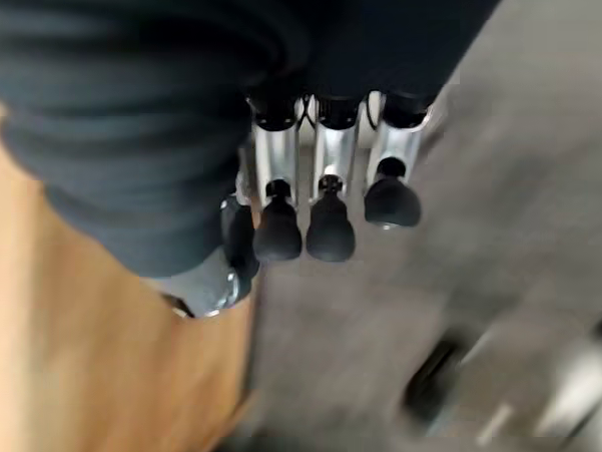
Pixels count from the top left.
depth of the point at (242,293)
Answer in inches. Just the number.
5.5

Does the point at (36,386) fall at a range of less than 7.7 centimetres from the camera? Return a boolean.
false

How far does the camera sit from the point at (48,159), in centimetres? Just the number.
7.6

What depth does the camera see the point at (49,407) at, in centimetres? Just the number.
16.7

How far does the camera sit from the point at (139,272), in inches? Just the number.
4.0

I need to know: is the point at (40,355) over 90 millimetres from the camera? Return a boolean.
true

